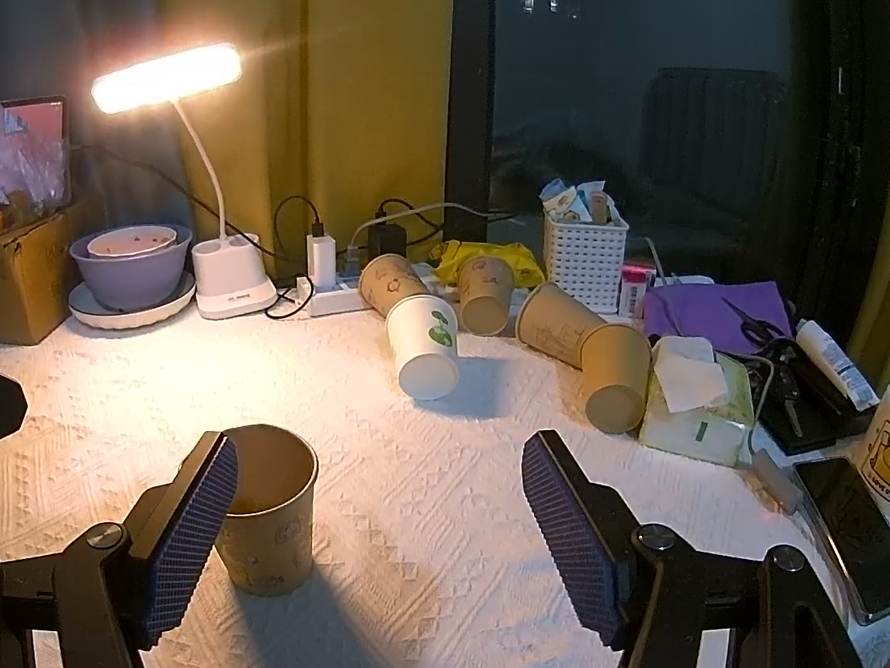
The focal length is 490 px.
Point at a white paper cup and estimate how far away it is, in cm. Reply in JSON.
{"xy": [424, 321], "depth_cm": 44.1}
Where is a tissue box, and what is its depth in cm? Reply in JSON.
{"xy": [708, 433], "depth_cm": 31.1}
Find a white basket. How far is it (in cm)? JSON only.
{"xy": [584, 256], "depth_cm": 56.0}
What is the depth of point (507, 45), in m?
0.60
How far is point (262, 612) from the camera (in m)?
0.23
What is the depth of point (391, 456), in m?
0.36
